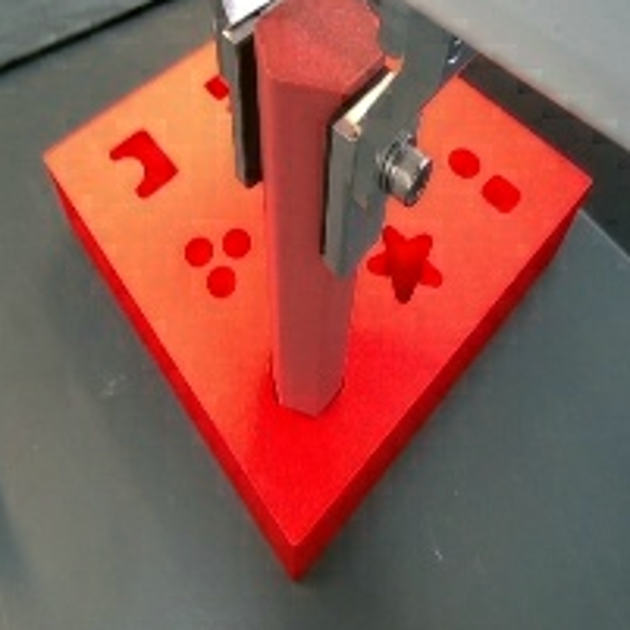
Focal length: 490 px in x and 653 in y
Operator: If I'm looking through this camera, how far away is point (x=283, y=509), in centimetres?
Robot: around 20.1 centimetres
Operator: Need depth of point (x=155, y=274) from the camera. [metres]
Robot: around 0.247 metres
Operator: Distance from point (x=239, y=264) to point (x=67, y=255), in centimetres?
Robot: around 13.9 centimetres
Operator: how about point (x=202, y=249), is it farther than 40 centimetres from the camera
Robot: no
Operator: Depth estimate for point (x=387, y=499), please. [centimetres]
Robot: around 25.5 centimetres
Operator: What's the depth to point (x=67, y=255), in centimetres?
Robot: around 31.1 centimetres
